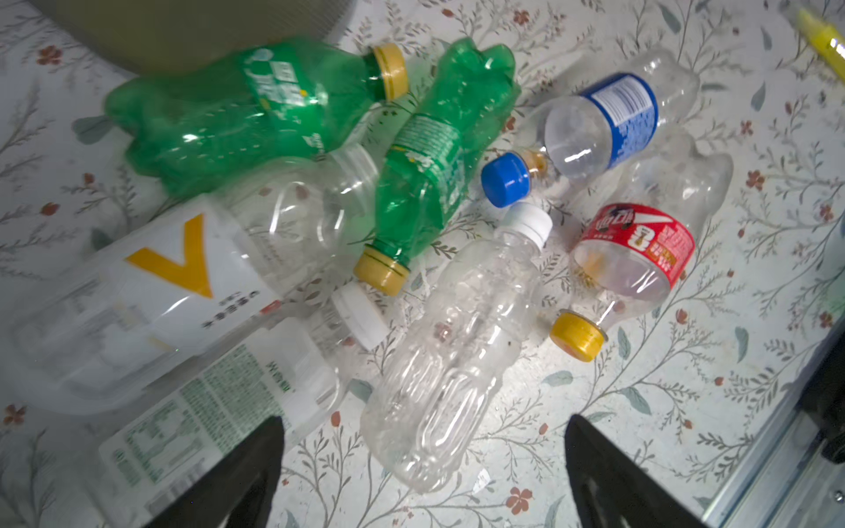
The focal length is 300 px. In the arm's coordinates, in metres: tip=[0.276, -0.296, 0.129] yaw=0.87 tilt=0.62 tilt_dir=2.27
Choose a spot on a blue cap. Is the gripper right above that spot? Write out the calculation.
Blue cap: pixel (506, 177)
Going straight down, the gripper lands at: (406, 389)
Offset right in the picture: about 0.063 m
Offset up in the picture: about 0.113 m
Picture right, in the arm's axes = (cos(yaw), sin(yaw)) = (cos(0.87), sin(0.87)) = (0.645, 0.764)
Picture up, in the arm's axes = (-sin(yaw), cos(yaw)) = (-0.764, 0.645)
Move = offset right * picture right + offset up * picture up = 0.063 * (0.645, 0.764) + 0.113 * (-0.764, 0.645) = (-0.046, 0.121) m
Goal = tip + move = (0.276, -0.296) + (-0.046, 0.121) = (0.230, -0.175) m
Length of the move = sqrt((-0.046)^2 + 0.121^2) = 0.129 m
Lined up (within 0.02 m)? 0.129 >= 0.02, so no
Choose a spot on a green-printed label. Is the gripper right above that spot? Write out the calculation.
Green-printed label: pixel (283, 89)
Going straight down, the gripper lands at: (406, 389)
Offset right in the picture: about -0.065 m
Offset up in the picture: about 0.145 m
Picture right, in the arm's axes = (cos(yaw), sin(yaw)) = (cos(0.87), sin(0.87)) = (0.645, 0.764)
Picture up, in the arm's axes = (-sin(yaw), cos(yaw)) = (-0.764, 0.645)
Move = offset right * picture right + offset up * picture up = -0.065 * (0.645, 0.764) + 0.145 * (-0.764, 0.645) = (-0.153, 0.044) m
Goal = tip + move = (0.276, -0.296) + (-0.153, 0.044) = (0.123, -0.252) m
Length of the move = sqrt((-0.153)^2 + 0.044^2) = 0.159 m
Lined up (within 0.02 m)? 0.159 >= 0.02, so no
